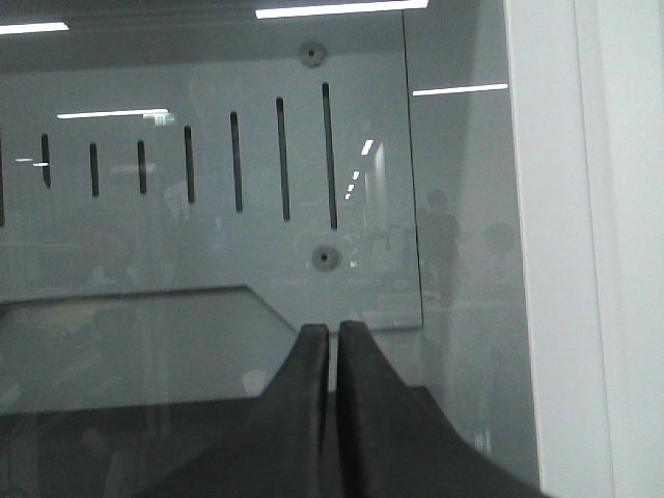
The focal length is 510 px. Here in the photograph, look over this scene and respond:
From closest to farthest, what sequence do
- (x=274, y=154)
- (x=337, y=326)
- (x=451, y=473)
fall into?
(x=451, y=473), (x=274, y=154), (x=337, y=326)

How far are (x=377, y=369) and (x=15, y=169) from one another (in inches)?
69.92

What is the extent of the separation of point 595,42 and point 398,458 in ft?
1.385

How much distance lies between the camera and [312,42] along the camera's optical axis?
921 mm

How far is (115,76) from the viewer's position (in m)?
0.976

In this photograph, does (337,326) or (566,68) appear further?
(337,326)

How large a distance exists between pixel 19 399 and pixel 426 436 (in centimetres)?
150.1

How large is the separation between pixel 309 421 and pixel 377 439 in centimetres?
1.1

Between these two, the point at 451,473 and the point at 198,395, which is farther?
the point at 198,395

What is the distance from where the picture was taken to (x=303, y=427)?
2.93 inches

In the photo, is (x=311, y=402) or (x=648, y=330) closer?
(x=311, y=402)

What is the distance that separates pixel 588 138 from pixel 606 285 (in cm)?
11.4

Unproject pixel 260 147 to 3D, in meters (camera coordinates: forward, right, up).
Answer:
(0.943, -0.140, 0.157)

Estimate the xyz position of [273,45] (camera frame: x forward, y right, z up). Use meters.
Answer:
(0.950, -0.118, 0.349)

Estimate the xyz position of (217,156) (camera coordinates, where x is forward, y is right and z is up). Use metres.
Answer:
(0.935, -0.219, 0.141)

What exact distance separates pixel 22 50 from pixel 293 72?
750 millimetres

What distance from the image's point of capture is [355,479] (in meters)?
0.085

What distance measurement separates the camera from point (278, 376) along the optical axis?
0.089m

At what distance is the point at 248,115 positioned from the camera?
0.945 meters

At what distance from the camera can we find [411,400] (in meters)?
0.085

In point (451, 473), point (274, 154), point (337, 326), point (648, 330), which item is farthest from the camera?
point (337, 326)

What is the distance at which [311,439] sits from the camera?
0.072 meters

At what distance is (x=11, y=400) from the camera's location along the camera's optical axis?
138.0cm
